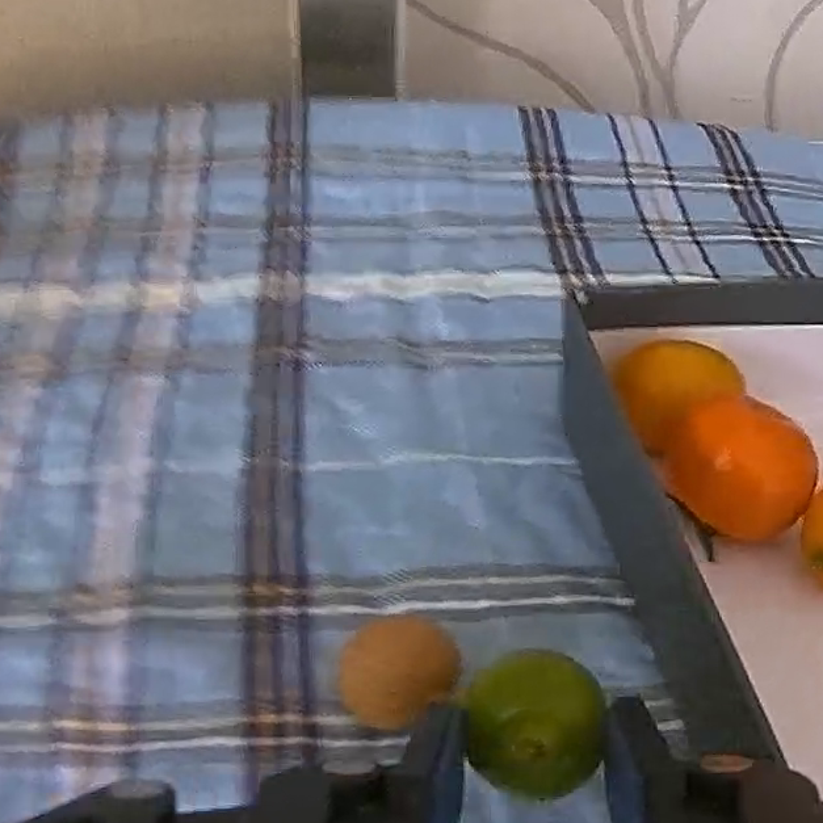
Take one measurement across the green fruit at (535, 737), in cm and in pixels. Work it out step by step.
Physical span ≈ 2.2 cm
Edge pixels: (535, 650), (535, 798)
Apparent span = 798 - 650 = 148 px
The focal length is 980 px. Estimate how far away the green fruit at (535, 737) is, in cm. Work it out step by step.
Depth = focal length · physical span / apparent span = 980 · 2.2 / 148 = 14.6 cm
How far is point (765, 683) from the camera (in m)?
0.218
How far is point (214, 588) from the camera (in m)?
0.230
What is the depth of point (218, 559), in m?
0.236
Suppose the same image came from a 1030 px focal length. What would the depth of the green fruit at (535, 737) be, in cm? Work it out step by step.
Depth = focal length · physical span / apparent span = 1030 · 2.2 / 148 = 15.3 cm
